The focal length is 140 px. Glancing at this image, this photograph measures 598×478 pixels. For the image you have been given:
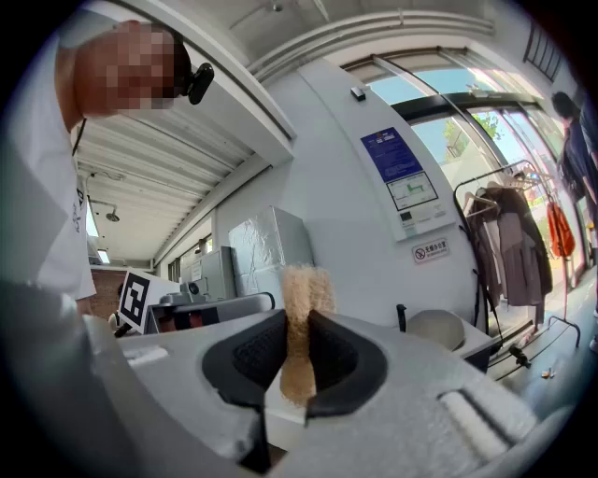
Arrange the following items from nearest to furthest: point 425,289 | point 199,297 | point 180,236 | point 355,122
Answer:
point 199,297 < point 425,289 < point 355,122 < point 180,236

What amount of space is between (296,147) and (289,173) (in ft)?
0.992

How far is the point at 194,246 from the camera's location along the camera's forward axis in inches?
105.70

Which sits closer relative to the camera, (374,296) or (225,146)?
(374,296)

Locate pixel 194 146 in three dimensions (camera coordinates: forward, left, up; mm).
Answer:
(1075, 1067, 938)

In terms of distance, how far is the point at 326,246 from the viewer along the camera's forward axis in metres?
1.034

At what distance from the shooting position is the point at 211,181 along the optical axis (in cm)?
163.8

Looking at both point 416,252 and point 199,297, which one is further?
point 416,252

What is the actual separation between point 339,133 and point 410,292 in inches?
55.20

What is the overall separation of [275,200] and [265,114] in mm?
817

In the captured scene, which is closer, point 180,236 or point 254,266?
point 254,266

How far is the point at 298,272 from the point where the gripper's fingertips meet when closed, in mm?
27

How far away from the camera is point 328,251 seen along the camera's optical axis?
1.023 meters

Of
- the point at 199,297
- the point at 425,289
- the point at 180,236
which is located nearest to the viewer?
the point at 199,297

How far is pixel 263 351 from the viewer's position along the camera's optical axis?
7.1cm

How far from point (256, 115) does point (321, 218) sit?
947 millimetres

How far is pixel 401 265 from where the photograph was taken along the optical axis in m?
0.782

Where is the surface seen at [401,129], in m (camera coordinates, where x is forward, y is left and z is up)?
(0.807, -0.804, 0.872)

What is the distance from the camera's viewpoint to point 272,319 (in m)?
0.089

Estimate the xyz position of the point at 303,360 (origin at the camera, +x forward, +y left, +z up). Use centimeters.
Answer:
(9.4, -0.2, -10.0)

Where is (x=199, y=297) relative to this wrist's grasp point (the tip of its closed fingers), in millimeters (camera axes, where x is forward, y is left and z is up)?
(54, 131, -27)

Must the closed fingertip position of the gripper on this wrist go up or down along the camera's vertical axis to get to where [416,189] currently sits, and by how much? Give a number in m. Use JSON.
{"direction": "up", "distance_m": 0.373}

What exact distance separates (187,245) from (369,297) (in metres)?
3.407

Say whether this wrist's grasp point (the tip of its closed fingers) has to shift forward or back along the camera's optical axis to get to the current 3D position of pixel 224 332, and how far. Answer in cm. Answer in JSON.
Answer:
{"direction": "back", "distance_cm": 4.5}

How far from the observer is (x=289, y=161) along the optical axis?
1319mm

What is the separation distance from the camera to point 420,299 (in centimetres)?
68.9

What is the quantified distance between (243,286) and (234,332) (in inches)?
35.43
